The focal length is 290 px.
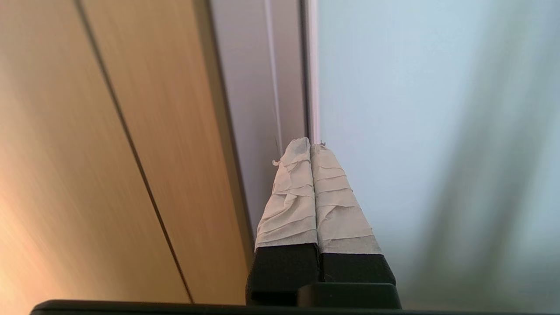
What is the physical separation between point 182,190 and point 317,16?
371 millimetres

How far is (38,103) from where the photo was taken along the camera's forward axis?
18.54 inches

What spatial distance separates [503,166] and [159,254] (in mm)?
702

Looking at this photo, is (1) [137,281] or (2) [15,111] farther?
(1) [137,281]

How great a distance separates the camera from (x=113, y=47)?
403 mm

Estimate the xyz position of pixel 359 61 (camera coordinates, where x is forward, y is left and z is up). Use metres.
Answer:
(0.486, -0.136, 0.169)

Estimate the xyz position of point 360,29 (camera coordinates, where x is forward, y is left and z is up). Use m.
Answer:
(0.462, -0.131, 0.214)

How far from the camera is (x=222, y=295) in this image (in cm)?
65.2

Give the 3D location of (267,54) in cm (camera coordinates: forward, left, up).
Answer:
(47.5, 2.0, 17.7)

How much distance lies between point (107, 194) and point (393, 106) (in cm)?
55.1

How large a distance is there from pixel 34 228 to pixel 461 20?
907 mm

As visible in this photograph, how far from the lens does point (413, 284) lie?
720 millimetres

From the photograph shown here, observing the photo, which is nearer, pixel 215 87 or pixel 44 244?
pixel 215 87

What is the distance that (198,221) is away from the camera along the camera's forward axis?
1.771 ft

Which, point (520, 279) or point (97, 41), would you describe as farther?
point (520, 279)

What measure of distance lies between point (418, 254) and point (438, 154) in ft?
0.871

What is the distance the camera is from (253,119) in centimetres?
53.6

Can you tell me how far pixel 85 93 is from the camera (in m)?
0.446

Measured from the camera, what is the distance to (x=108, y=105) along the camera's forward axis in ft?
1.467

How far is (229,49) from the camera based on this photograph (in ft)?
1.570

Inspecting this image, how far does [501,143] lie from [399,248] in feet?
1.002
